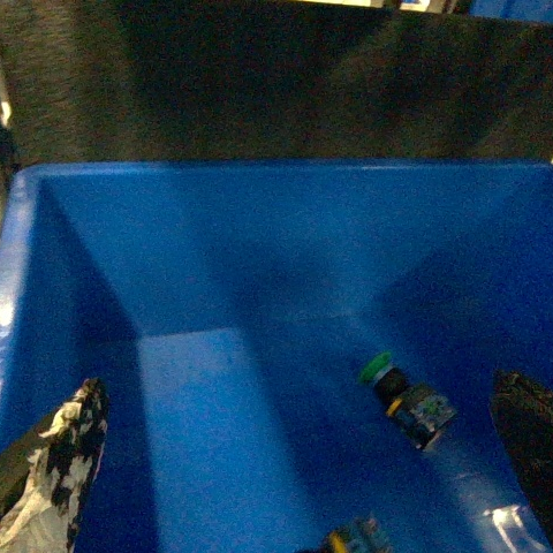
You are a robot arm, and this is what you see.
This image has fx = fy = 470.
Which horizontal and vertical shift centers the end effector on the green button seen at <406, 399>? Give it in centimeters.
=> Lining up the fingers on the green button seen at <406, 399> means moving them 10.4 centimeters right and 19.4 centimeters down.
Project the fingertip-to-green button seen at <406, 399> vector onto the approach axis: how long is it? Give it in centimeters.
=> Measured along the approach axis, the fingertips are short of the green button seen at <406, 399> by 19.6 centimeters.
